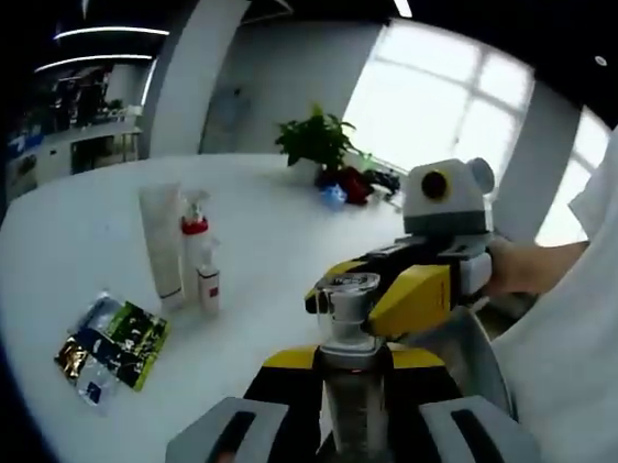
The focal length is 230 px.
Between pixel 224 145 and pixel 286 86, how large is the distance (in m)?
1.21

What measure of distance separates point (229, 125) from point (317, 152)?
2559 mm

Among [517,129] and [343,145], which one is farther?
[517,129]

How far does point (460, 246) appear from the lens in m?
0.13

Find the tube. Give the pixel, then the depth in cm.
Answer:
(161, 245), 24.6 cm

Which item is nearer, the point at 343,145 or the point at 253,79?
the point at 343,145

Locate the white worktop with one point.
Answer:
(70, 240)

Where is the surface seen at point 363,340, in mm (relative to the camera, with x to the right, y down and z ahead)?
(23, 48, 93)

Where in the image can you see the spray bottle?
(197, 262)

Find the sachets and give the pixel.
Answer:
(112,333)

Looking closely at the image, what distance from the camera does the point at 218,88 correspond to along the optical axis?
2858 mm

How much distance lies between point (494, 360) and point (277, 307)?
0.32 meters

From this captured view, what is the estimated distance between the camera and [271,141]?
8.838ft

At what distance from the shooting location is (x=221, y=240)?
1.631ft

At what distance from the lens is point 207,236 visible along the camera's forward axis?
0.30m

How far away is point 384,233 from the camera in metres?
0.80

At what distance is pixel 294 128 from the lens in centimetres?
99.2

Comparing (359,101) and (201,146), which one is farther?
(201,146)

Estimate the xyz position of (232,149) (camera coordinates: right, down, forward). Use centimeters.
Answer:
(-109.0, -114.2, 298.7)

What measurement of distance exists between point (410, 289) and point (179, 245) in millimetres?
287

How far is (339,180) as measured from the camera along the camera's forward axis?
40.91 inches
